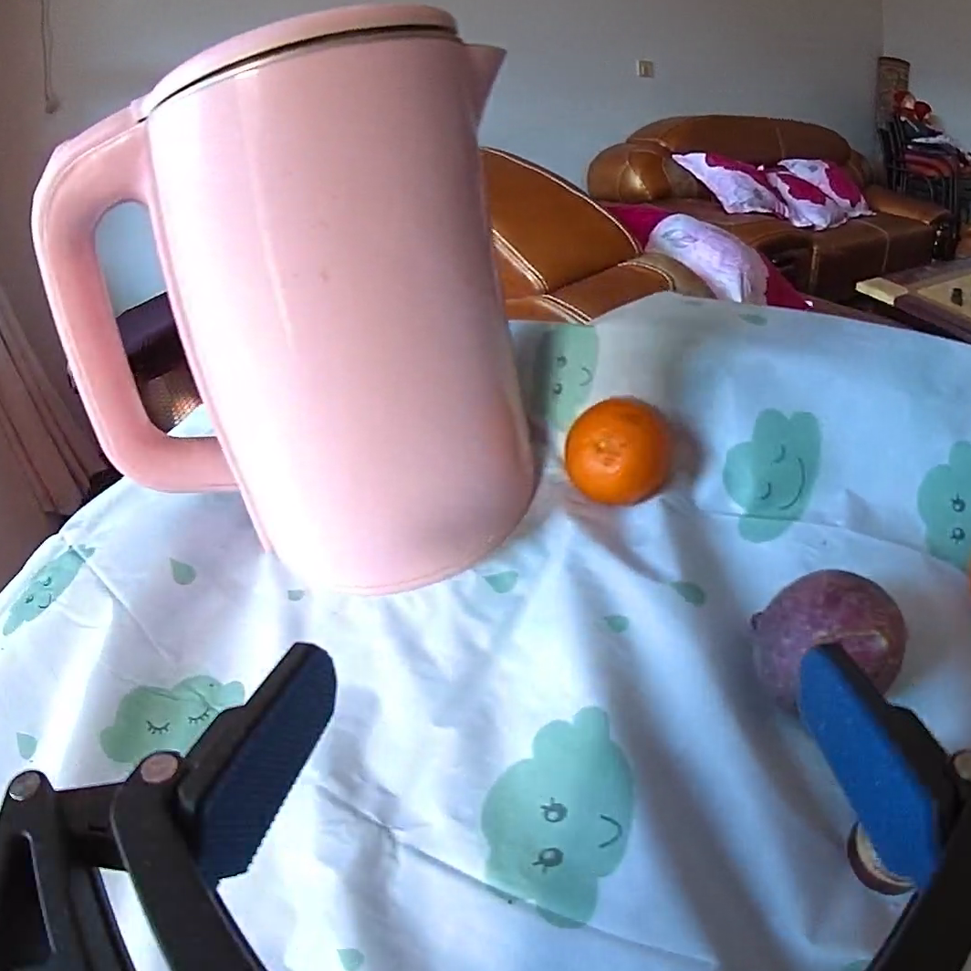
> I'd like to know the width of the oval orange fruit at (618,443). Use mm. Roughly is fine.
46
> Which is closest to the camera between the oval orange fruit at (618,443) and the purple fruit at (841,608)?
purple fruit
> What's the z-distance of the pink jug at (304,167) from the camera? Use mm. Roughly is fine.
132
